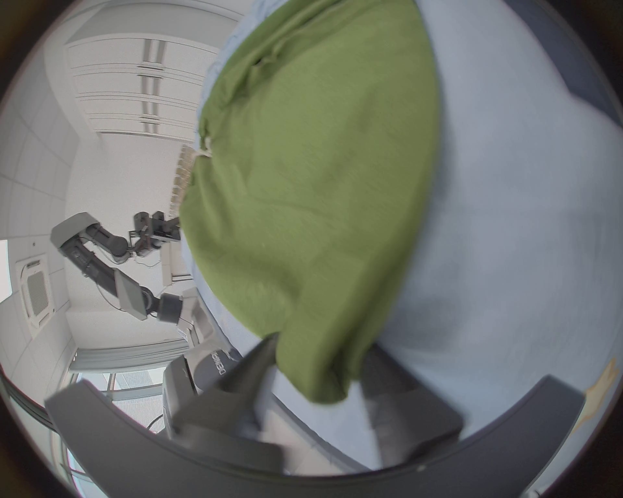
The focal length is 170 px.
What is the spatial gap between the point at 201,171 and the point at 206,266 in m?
0.14

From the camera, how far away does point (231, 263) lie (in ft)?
0.33

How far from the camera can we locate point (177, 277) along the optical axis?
270.8 centimetres

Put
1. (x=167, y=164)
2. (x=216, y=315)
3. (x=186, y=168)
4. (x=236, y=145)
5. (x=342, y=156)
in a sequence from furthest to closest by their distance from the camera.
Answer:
(x=167, y=164)
(x=186, y=168)
(x=216, y=315)
(x=236, y=145)
(x=342, y=156)

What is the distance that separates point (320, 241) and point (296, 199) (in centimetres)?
2.5

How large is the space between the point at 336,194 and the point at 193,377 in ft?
0.84

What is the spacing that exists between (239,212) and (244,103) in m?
0.16

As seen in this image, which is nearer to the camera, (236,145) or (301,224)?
(301,224)

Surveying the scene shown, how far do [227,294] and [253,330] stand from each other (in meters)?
0.03

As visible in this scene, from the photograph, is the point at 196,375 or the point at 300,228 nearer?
the point at 300,228

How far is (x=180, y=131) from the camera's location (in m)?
1.50

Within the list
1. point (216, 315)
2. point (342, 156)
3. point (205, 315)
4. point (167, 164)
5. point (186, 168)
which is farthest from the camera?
point (167, 164)

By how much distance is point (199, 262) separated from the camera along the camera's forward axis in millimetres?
121

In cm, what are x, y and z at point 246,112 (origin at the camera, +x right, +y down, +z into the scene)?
(-6.5, -13.8, 13.4)

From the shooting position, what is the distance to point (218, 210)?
5.20 inches

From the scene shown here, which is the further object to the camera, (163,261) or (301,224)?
(163,261)

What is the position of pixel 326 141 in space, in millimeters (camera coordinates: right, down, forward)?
(7, -46, 63)

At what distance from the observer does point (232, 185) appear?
0.396ft

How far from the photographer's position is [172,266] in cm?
258.1

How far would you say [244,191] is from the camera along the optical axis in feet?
0.35

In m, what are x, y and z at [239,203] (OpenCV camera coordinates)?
(-0.051, -0.033, 0.113)

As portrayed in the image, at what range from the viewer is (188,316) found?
13.82 inches

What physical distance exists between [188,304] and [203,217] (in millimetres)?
347
